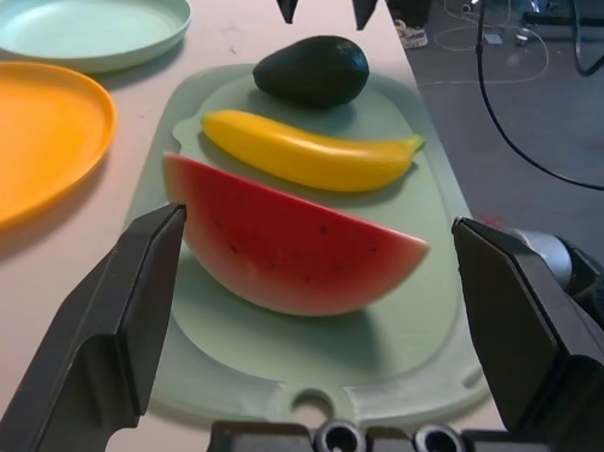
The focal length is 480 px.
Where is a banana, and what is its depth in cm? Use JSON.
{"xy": [326, 163], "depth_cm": 31.7}
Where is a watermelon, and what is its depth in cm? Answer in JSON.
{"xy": [299, 258], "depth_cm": 22.2}
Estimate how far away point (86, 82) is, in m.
0.380
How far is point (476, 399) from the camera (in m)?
0.219
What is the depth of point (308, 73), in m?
0.375
